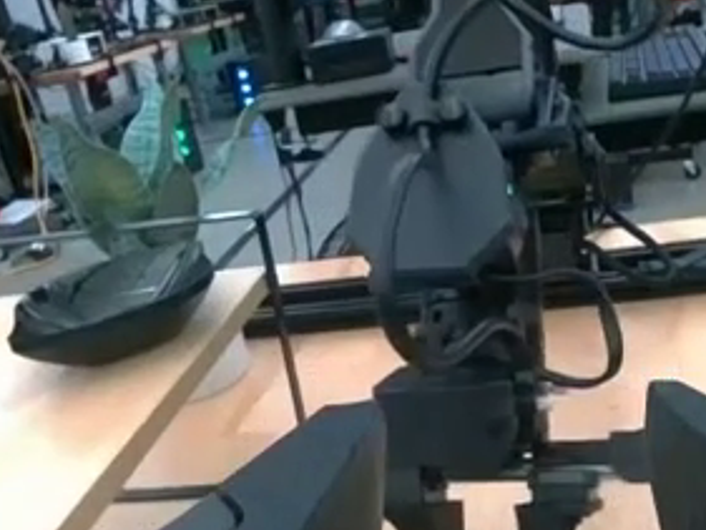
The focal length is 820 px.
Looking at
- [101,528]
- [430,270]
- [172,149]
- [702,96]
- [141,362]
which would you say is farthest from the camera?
[702,96]

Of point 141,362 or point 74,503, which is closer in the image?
point 74,503

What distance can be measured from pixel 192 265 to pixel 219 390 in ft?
0.93

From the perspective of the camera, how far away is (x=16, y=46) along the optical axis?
389.0cm

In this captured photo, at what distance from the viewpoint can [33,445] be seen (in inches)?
12.72

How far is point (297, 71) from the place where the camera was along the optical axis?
1.13 metres

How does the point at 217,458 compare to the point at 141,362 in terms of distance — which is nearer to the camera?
the point at 141,362

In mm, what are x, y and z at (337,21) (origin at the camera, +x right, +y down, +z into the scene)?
(-18, -337, 1134)

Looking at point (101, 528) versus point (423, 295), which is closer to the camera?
point (423, 295)

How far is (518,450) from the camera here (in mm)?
283

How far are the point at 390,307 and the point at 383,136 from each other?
61mm

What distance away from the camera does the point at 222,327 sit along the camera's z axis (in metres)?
0.40

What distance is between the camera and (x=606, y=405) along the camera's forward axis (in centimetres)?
52.2

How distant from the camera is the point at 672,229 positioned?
727 millimetres

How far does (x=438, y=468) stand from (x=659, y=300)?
0.42 m

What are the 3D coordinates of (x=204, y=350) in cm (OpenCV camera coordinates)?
(-6.7, 3.9, 38.0)

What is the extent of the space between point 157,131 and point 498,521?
36.5 centimetres

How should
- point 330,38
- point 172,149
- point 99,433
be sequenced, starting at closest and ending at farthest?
point 99,433, point 172,149, point 330,38

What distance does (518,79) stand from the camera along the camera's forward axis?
35.2 cm

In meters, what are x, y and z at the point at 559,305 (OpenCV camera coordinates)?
(0.173, 0.034, 0.667)

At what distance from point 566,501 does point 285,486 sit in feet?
0.84

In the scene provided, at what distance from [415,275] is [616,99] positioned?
817mm

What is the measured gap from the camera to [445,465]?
283 mm
